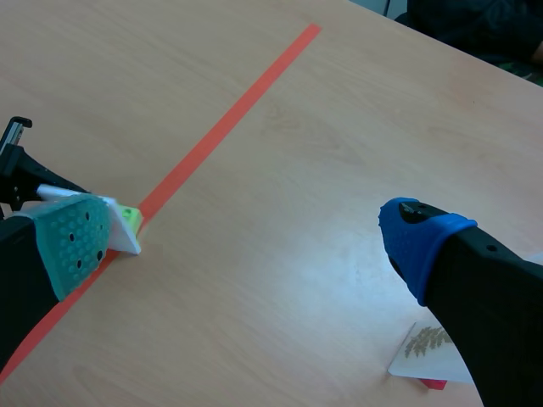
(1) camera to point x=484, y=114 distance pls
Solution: 18.3 inches
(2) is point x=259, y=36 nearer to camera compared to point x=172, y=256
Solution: no
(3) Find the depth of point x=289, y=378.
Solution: 11.4 inches
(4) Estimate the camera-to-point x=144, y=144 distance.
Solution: 15.0 inches
